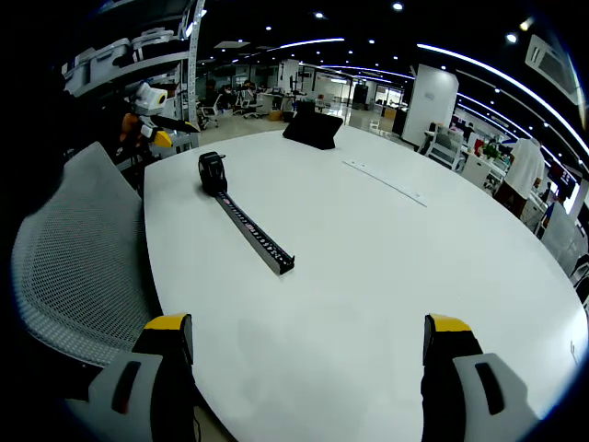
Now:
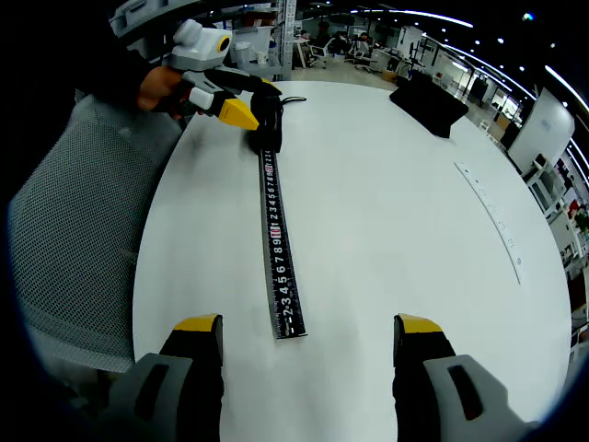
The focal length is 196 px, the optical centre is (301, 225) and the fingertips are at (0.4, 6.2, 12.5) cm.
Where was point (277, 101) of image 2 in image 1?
[217, 157]
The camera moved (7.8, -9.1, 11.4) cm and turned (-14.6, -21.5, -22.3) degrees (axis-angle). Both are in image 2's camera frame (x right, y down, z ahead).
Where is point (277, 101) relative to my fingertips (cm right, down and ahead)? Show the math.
In image 1: (217, 157)
Lens distortion: too large to triangulate
Depth by eye ~ 23.2 cm
Right of the camera ~ -3.3 cm
Down from the camera ~ -17.3 cm
Offset = (right, down, depth) - fingertips = (-3.3, -17.3, 23.2) - (0.4, 6.2, 12.5) = (-3.7, -23.5, 10.7) cm
Between the fingers? no
